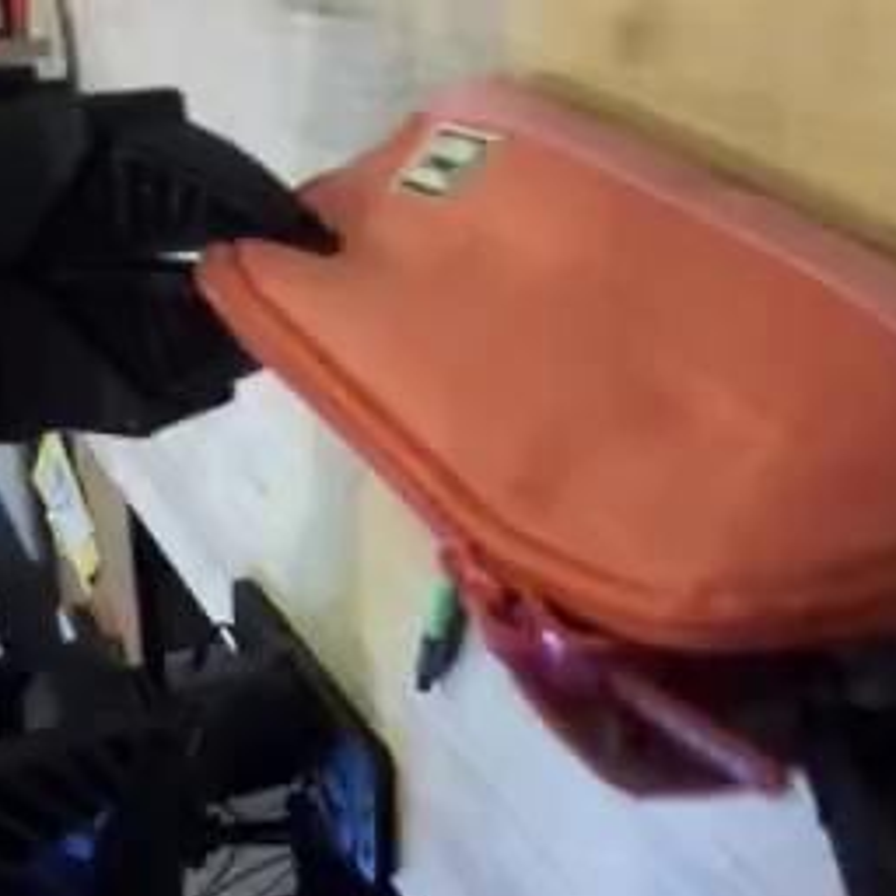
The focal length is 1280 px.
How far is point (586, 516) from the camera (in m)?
0.21
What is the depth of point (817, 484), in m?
0.20
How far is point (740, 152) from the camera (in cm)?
27.8
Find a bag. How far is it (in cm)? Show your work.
Location: (701, 425)
Opposite edges: (448, 568), (853, 239)
Apparent size = √((853 - 448)² + (568 - 239)²) = 522 px
Real size ≈ 9.4 cm
Distance from the camera = focal length × real size / apparent size = 1280 × 9.4 / 522 = 23.0 cm
